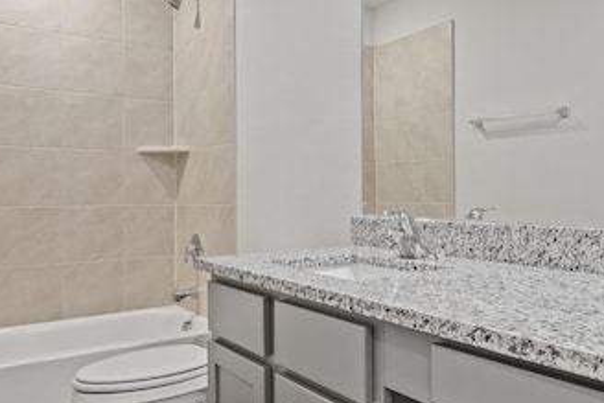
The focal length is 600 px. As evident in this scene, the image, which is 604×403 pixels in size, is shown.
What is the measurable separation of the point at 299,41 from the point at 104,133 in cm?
151

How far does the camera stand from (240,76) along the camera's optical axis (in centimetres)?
286

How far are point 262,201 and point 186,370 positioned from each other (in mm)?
813

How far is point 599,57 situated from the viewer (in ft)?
4.19

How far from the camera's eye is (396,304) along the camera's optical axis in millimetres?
1011

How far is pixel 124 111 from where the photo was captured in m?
3.49

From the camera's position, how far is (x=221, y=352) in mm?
1731

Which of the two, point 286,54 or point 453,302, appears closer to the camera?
point 453,302

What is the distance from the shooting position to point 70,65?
3326 mm

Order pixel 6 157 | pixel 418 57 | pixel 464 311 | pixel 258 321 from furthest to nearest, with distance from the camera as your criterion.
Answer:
pixel 6 157
pixel 418 57
pixel 258 321
pixel 464 311

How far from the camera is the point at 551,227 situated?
4.54ft

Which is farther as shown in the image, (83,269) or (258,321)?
(83,269)

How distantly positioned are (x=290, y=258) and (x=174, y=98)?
6.93ft

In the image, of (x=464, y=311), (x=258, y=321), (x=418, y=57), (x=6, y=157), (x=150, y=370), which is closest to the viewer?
(x=464, y=311)

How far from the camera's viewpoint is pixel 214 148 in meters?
3.15

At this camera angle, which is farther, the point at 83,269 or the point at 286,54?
the point at 83,269

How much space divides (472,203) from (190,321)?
1930 mm

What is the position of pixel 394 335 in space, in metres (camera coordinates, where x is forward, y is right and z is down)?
(1.07, 0.17, 0.24)

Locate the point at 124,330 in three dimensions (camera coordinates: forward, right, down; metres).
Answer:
(3.36, -0.92, 0.68)

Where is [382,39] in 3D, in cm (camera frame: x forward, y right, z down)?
(194, 27, -54)

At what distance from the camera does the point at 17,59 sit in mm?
3197

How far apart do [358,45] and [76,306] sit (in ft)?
7.25

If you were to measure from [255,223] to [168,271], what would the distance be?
43.3 inches
